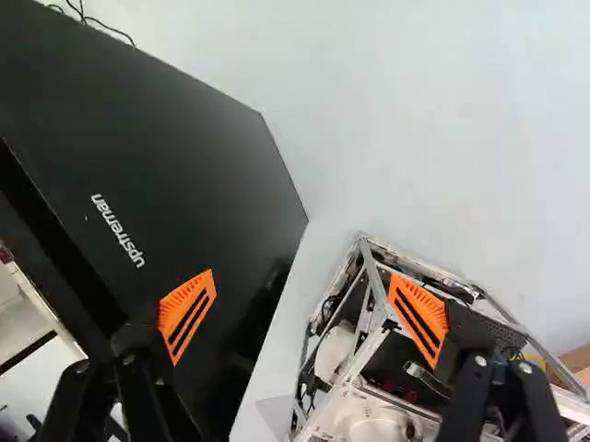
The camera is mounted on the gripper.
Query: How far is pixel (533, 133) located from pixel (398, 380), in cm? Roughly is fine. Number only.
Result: 93
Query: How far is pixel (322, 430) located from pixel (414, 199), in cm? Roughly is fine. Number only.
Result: 79
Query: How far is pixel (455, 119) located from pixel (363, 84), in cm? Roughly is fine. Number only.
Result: 35
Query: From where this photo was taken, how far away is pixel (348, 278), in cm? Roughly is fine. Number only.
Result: 92
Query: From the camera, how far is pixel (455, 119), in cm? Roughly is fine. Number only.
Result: 76
